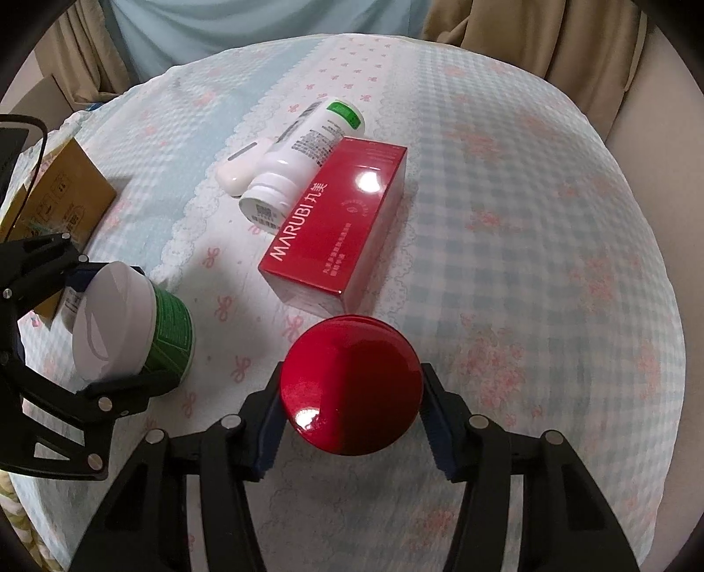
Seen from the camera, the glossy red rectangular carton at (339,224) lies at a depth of 4.5 inches.
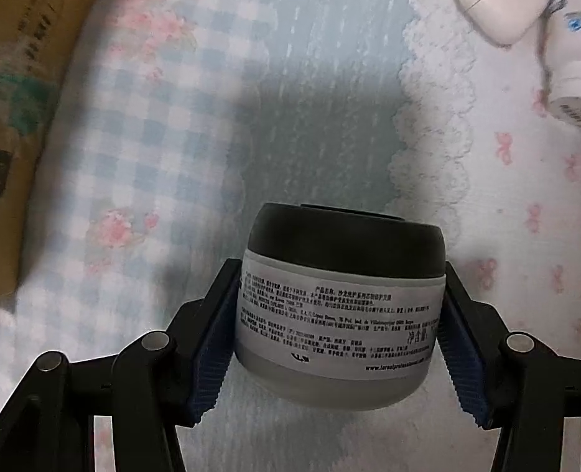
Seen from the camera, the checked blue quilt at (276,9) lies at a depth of 5.5 inches.
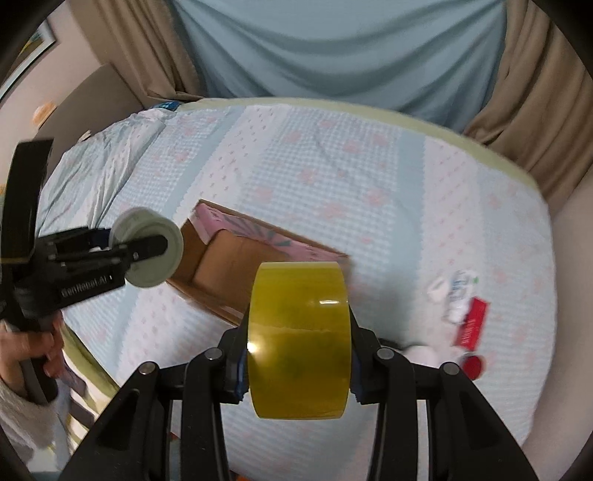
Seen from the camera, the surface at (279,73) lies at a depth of 29.3 inches.
